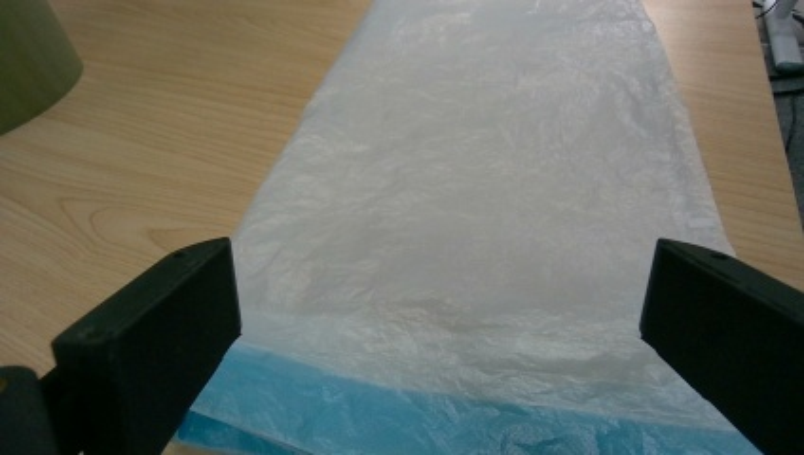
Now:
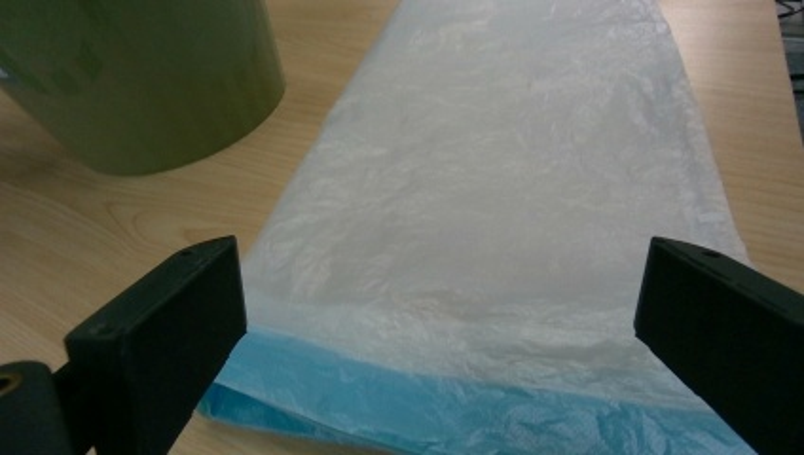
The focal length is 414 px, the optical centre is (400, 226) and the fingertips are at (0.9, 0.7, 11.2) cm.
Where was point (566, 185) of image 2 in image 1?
[555, 187]
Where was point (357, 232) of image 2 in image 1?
[338, 234]
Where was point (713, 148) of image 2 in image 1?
[701, 152]
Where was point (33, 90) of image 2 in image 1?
out of view
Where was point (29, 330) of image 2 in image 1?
out of view
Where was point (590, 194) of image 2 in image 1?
[580, 197]
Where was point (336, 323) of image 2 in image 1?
[318, 335]
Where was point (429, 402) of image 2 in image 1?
[419, 422]
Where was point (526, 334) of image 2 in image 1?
[521, 347]
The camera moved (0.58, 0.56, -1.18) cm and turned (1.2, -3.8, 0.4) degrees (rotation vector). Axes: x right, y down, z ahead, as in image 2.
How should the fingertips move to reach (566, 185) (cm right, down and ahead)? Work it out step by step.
Match in image 1: (555, 187)
Lens distortion: small
Corrected for the turn = (555, 187) rotated by (-1.2, 3.8, -0.4) degrees = (587, 194)
Shift in x = 587 - 566 = 21 px
Pixels from centre = 587 - 400 = 187 px
Depth = (focal length * move right - pixels from centre * move ahead) / shift = (414 * 0.58 - 187 * (-1.18)) / 21 = (240.12 - (-220.66)) / 21 = 460.78 / 21 = 21.9 cm
Right of the camera = (x - centre x) * depth / focal length = (566 - 400) * 21.9 / 414 = 8.8 cm
Down from the camera = (y - centre y) * depth / focal length = (185 - 226) * 21.9 / 414 = -2.2 cm
Offset = (right, down, depth) - fingertips = (8.8, -2.2, 21.9) - (0.9, 0.7, 11.2) = (7.9, -2.9, 10.7) cm
Is that point where the fingertips would close? no
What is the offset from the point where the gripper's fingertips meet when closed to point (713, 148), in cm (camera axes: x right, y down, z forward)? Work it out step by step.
Match in image 1: (701, 152)
Lens distortion: small
Corrected for the turn = (701, 152) rotated by (-1.2, 3.8, -0.4) degrees = (743, 155)
Shift in x = 743 - 713 = 30 px
Pixels from centre = 743 - 400 = 343 px
Depth = (focal length * move right - pixels from centre * move ahead) / shift = (414 * 0.58 - 343 * (-1.18)) / 30 = (240.12 - (-404.74)) / 30 = 644.86 / 30 = 21.5 cm
Right of the camera ≈ 16.5 cm
Down from the camera ≈ -4.1 cm
Offset = (right, down, depth) - fingertips = (16.5, -4.1, 21.5) - (0.9, 0.7, 11.2) = (15.6, -4.8, 10.3) cm
Is that point where the fingertips would close? no
